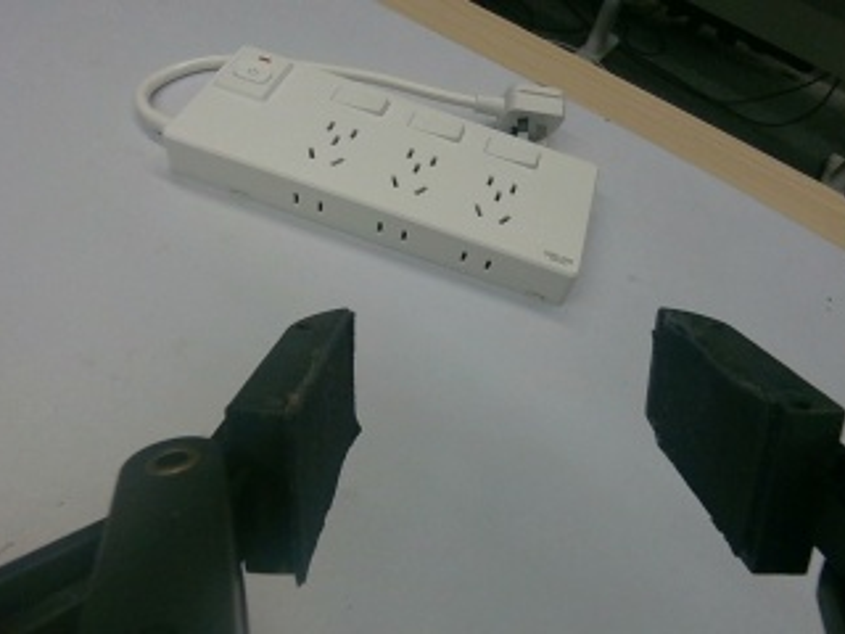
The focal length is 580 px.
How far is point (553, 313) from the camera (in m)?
0.290
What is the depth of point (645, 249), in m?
0.329
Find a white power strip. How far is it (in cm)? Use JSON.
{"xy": [381, 165], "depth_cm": 29.1}
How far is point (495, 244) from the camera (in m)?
0.275
